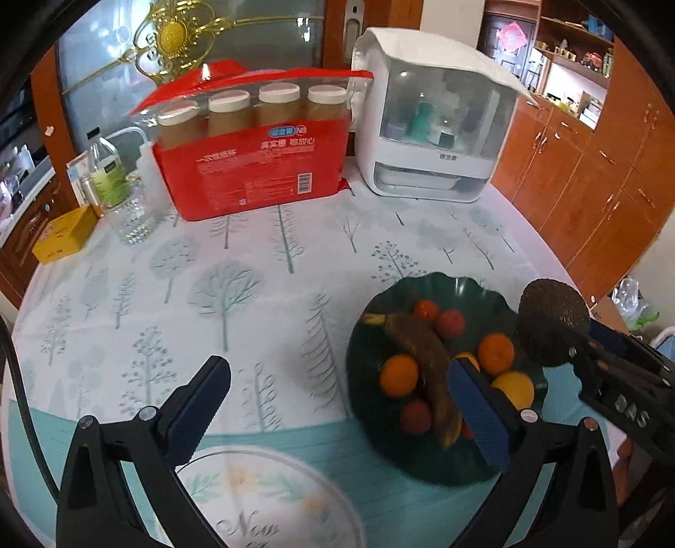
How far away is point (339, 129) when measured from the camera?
32.1 centimetres

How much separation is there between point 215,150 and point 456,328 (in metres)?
0.359

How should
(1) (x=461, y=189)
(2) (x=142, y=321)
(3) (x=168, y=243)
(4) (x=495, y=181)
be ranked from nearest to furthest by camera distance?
(2) (x=142, y=321), (3) (x=168, y=243), (1) (x=461, y=189), (4) (x=495, y=181)

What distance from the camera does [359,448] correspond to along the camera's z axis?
0.665 feet

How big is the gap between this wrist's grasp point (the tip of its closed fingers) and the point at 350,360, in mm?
104

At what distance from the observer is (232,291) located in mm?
295

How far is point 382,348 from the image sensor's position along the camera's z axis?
0.805 feet

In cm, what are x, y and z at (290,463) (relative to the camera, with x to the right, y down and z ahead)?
(-4.1, 15.8, 19.0)

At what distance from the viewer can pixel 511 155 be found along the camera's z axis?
4.875ft

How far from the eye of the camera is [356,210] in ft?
1.326

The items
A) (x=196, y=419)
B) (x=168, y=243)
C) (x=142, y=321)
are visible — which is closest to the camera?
(x=196, y=419)

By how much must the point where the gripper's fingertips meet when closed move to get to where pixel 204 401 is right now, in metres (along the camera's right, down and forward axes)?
(-0.050, 0.010, -0.048)

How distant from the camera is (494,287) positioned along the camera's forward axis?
0.327 meters

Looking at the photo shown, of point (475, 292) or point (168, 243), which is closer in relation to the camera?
point (475, 292)

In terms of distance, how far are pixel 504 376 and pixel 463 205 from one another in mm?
354

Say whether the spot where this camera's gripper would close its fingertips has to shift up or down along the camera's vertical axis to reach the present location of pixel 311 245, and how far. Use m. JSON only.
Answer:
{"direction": "up", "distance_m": 0.089}

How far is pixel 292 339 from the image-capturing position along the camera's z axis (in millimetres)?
266

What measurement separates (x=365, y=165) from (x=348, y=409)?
364 mm

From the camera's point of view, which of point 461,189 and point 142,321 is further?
point 461,189

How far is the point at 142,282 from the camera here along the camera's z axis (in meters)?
0.291

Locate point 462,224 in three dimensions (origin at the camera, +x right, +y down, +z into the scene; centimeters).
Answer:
(22.2, -10.7, 40.8)

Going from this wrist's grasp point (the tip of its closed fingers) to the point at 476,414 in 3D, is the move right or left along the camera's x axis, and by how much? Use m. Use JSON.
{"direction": "right", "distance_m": 0.052}

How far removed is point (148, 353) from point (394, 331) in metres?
0.274

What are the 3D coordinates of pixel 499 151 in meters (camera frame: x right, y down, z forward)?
(0.294, -0.243, 0.353)

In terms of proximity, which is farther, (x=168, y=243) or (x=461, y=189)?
(x=461, y=189)

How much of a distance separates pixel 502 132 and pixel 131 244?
0.666 m

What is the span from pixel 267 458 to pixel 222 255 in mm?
259
